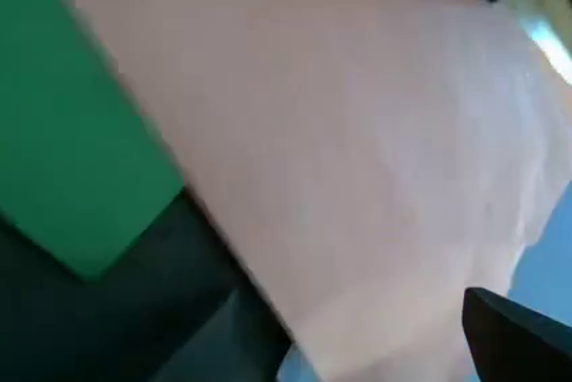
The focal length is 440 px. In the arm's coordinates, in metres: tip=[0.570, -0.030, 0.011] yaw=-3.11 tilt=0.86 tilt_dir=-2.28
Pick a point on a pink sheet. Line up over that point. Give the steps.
Pink sheet: at (350, 103)
Where the gripper would land: (339, 307)
Offset right in the image ≈ 0.005 m
Offset up in the image ≈ 0.060 m
Image right, in the arm's axes = (cos(yaw), sin(yaw)) = (cos(-3.11), sin(-3.11)) = (-1.000, -0.032)
Image up, in the arm's axes = (-sin(yaw), cos(yaw)) = (0.032, -1.000)
Move = offset right × image right + offset up × image up = 0.005 × (-1.000, -0.032) + 0.060 × (0.032, -1.000) = (-0.003, -0.060) m
Goal = tip + move = (0.570, -0.030) + (-0.003, -0.060) = (0.567, -0.090) m
Distance to move = √((-0.003)² + (-0.060)²) = 0.060 m
Lined up already (within 0.02 m)? 0.060 ≥ 0.02, so no
